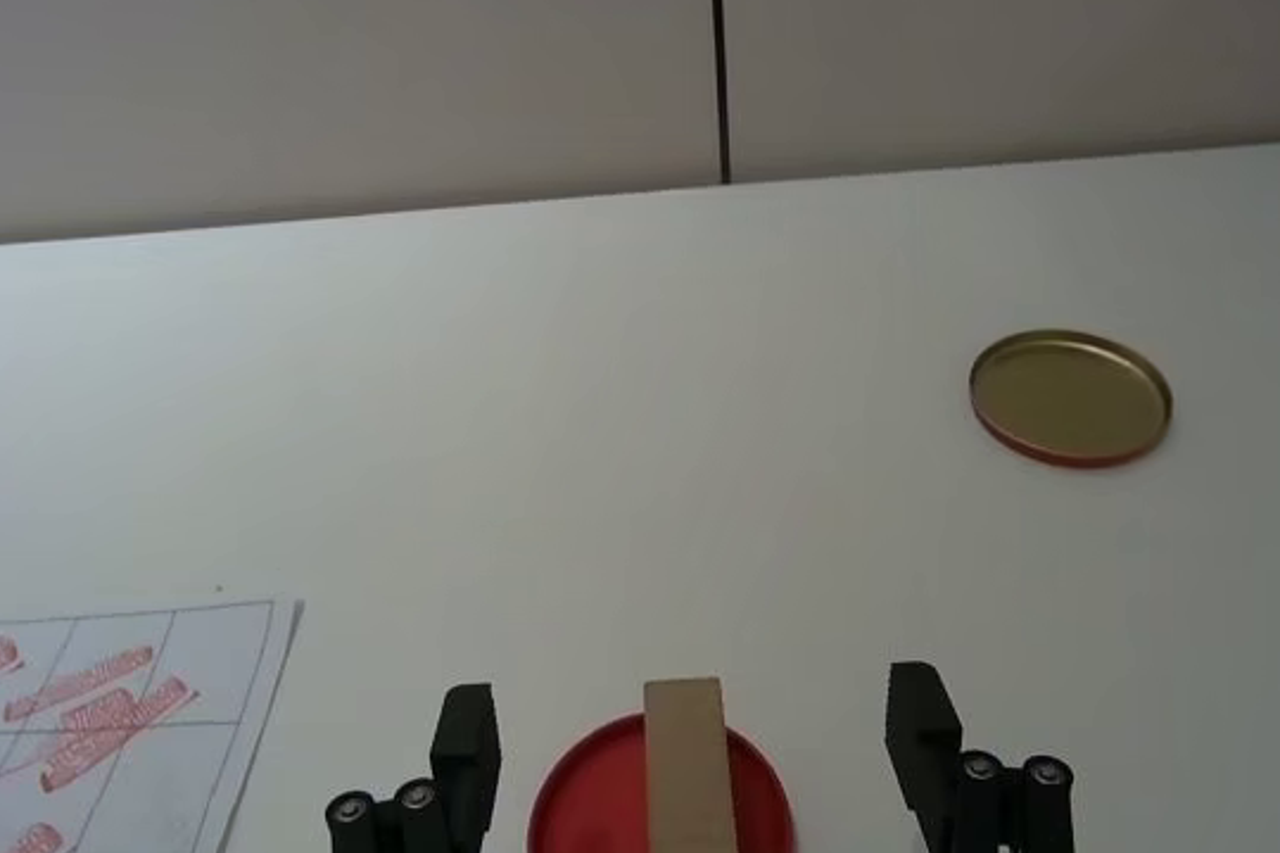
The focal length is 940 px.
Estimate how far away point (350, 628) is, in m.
0.28
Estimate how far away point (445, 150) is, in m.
0.41
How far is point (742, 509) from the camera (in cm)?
29.8
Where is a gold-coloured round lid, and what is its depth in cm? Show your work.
Pixel: (1069, 393)
Edge pixels: (970, 397), (1171, 397)
Apparent span = 1171 - 970 = 201 px
Real span ~ 6.4 cm
Depth = focal length * real span / apparent span = 940 * 6.4 / 201 = 29.9 cm
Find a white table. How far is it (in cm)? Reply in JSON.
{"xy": [502, 412], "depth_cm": 33.8}
